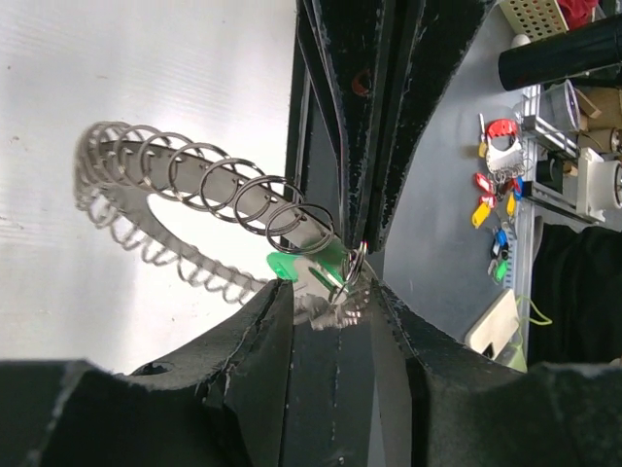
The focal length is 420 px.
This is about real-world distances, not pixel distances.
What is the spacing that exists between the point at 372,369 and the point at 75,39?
1.398ft

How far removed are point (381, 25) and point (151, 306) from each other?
0.980 feet

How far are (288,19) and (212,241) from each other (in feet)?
0.761

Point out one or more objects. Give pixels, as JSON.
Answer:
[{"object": "ring", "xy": [198, 180]}]

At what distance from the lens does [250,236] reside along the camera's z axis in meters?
0.389

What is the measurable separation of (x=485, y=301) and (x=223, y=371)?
2.228 feet

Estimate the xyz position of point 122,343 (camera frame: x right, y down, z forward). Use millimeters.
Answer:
(-140, 82, 321)

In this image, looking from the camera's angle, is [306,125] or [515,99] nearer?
[306,125]

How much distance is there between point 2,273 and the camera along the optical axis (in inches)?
10.83

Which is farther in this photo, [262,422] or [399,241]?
[399,241]

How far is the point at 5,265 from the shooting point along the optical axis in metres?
0.276

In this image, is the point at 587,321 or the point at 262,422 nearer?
the point at 262,422

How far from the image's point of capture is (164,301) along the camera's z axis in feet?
1.117

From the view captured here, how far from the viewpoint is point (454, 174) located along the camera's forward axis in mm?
612

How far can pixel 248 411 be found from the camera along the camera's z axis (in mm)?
76

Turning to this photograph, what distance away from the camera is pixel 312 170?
0.441 meters

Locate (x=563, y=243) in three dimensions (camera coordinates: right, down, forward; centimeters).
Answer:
(58.5, 2.4, 94.0)

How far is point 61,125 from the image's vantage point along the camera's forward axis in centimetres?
29.6
